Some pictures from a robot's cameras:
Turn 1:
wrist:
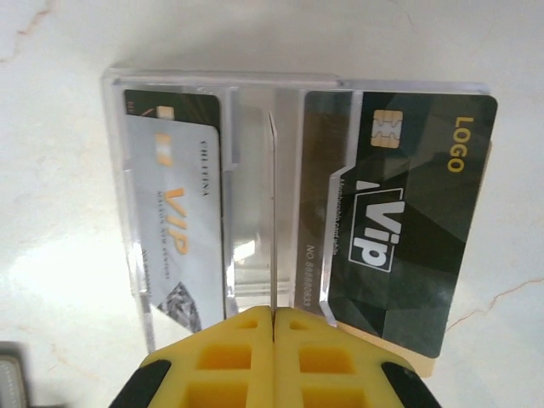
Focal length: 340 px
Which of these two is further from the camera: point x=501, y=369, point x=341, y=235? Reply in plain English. Point x=501, y=369 is more distant.
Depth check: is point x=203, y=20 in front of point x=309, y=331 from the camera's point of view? no
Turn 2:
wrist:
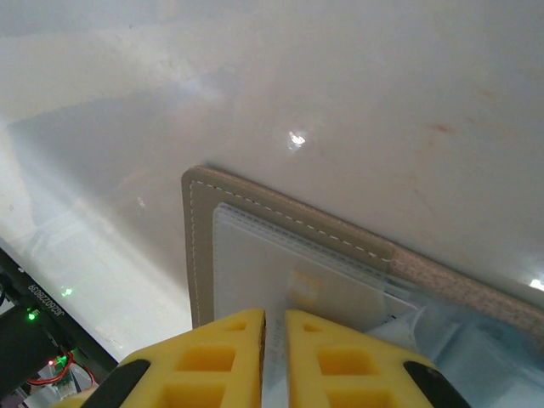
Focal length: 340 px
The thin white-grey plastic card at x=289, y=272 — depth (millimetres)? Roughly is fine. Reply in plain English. Approximately 92mm.
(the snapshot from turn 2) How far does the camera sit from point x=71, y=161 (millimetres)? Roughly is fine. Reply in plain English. 143mm or so.
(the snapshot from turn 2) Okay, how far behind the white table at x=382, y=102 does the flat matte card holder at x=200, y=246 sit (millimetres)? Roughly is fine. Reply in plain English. Close to 53mm.
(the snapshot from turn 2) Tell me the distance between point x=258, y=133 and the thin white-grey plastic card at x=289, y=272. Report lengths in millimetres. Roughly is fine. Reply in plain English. 39mm or so.
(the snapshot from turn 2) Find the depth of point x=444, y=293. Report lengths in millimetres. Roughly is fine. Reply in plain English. Looks like 68mm.
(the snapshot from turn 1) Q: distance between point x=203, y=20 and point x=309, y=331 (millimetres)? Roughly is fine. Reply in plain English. Best guess: 118mm.
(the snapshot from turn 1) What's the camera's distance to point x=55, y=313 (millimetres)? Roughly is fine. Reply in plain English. The camera is 165mm from point x=55, y=313.
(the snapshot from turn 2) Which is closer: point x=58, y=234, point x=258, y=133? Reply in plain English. That's point x=258, y=133.
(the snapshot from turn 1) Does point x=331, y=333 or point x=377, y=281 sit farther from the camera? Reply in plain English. The more distant is point x=377, y=281.
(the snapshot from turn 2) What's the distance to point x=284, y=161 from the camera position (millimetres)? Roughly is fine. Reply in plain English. Estimated at 78mm.
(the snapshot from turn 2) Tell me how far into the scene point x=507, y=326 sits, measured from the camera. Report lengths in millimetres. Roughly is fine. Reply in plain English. I'd say 63mm.
